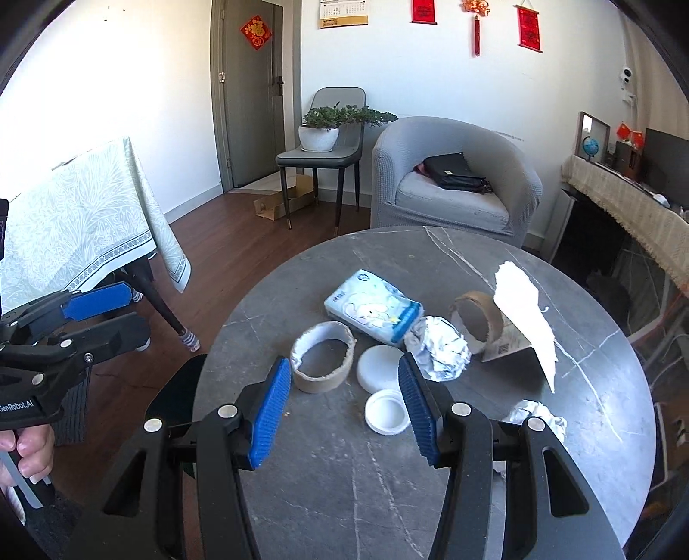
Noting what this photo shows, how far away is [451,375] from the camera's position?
173 millimetres

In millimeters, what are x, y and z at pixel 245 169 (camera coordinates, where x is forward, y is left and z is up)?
(2216, 940, 1156)

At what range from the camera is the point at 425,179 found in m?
1.124

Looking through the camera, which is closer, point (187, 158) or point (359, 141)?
point (359, 141)

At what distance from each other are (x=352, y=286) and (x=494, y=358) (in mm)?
137

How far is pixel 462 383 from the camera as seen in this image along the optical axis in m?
0.180

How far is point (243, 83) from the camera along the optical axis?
5.638 feet

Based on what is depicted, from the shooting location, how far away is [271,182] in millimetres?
2252

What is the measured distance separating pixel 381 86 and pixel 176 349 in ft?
5.539

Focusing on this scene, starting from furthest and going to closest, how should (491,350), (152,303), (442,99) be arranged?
1. (442,99)
2. (152,303)
3. (491,350)

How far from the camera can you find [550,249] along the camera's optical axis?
3.895ft

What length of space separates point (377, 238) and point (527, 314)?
0.724 feet

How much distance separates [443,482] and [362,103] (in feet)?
5.395

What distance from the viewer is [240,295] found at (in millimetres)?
1046

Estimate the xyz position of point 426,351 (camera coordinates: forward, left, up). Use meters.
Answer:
(0.166, -0.055, -0.040)

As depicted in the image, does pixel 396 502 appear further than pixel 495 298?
No

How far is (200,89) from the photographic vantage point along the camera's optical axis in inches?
56.13

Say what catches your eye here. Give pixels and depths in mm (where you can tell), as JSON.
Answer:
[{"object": "round grey table", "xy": [431, 496], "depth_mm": 116}, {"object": "white lid", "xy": [379, 368], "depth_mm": 180}, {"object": "blue-white tissue pack", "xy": [373, 311], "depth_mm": 216}, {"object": "clothed table", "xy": [82, 224]}, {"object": "white cap", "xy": [386, 412], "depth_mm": 163}, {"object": "crumpled foil ball", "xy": [439, 353], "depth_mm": 162}]
